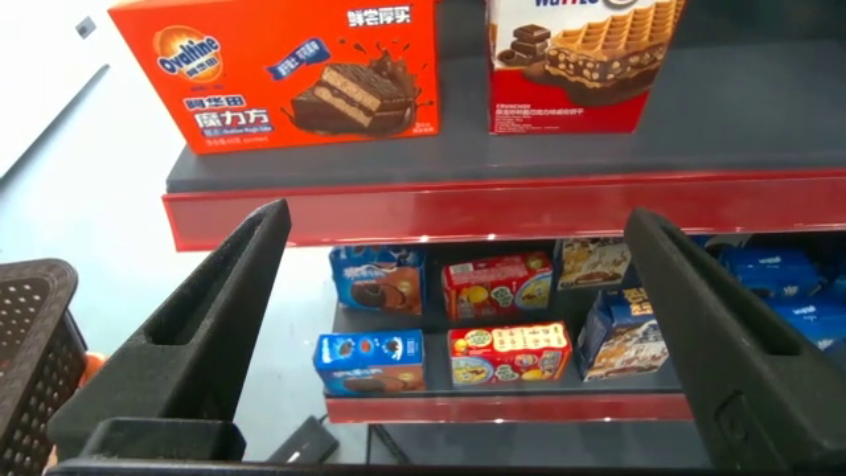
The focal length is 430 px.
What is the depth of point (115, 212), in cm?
154.3
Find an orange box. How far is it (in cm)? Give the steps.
Position in the image: (276, 73)
Opposite edges: (148, 76), (435, 76)
Apparent span = 435 − 148 = 287 px
True span ≈ 16.4 cm
Depth = focal length × true span / apparent span = 430 × 16.4 / 287 = 24.6 cm
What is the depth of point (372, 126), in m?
0.275
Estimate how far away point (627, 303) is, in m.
0.470
